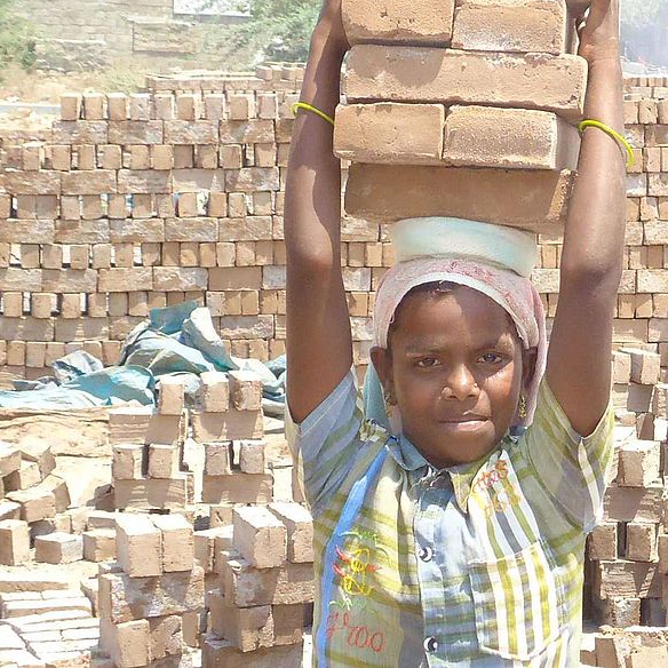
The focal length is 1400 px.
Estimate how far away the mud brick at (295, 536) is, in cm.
575.8
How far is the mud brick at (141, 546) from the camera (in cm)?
535.2
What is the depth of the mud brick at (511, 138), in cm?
265.2
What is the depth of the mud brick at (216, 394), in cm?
791.4
